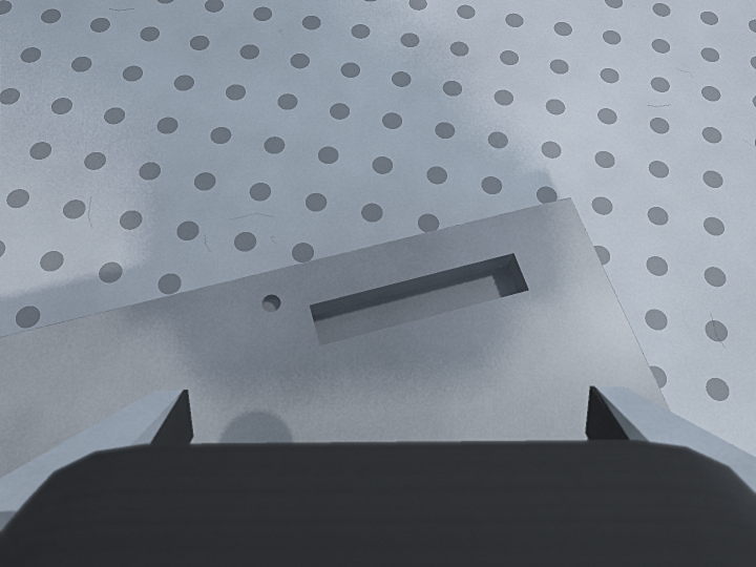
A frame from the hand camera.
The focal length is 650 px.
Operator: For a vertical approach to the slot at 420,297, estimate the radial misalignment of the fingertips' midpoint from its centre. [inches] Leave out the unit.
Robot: 1.7
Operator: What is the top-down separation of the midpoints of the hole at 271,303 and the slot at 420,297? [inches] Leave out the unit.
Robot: 1.7
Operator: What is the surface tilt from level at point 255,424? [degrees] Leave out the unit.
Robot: 0
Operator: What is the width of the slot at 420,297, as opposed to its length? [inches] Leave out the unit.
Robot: 0.5
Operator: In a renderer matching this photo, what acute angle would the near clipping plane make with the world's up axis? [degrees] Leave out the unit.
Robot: 67
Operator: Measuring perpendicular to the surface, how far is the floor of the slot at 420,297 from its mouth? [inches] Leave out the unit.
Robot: 0.4
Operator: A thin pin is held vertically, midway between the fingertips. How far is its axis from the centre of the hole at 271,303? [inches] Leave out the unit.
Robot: 2.0
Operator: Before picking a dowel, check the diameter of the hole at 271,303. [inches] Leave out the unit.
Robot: 0.2
